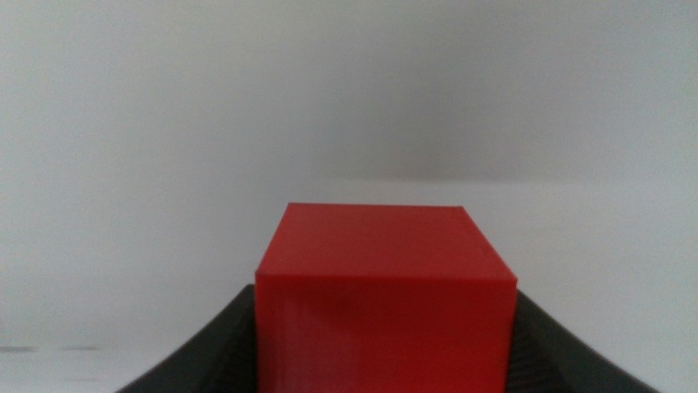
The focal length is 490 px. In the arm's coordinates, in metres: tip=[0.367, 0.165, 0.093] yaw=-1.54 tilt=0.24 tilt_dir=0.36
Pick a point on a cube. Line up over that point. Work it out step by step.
Cube: at (384, 295)
Spot straight below the gripper: (376, 327)
Offset right in the image ≈ 0.001 m
Offset up in the image ≈ 0.012 m
Image right, in the arm's axes = (cos(yaw), sin(yaw)) = (cos(-1.54), sin(-1.54)) = (0.031, -1.000)
Image up, in the arm's axes = (-sin(yaw), cos(yaw)) = (1.000, 0.031)
Move = offset right · image right + offset up · image up = 0.001 · (0.031, -1.000) + 0.012 · (1.000, 0.031) = (0.012, -0.001) m
Target = tip + move = (0.367, 0.165) + (0.012, -0.001) = (0.379, 0.164) m
Distance to move = √(0.012² + (-0.001)²) = 0.012 m
Already lined up (within 0.02 m)? 0.012 < 0.02, so yes
